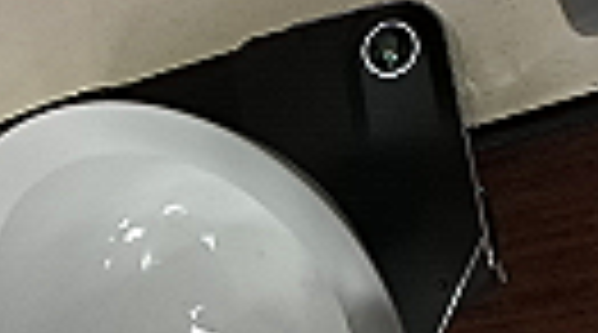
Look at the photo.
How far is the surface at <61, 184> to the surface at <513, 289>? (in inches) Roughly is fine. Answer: It comes to 25 inches.
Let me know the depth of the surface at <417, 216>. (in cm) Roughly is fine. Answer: 40 centimeters.
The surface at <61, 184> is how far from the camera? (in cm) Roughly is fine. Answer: 16 centimeters, roughly.
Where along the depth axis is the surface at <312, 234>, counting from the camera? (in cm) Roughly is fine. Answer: The camera is 15 centimeters from the surface at <312, 234>.
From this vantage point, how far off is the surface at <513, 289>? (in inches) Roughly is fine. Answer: It's roughly 24 inches from the lens.
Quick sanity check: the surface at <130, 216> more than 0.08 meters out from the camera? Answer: yes
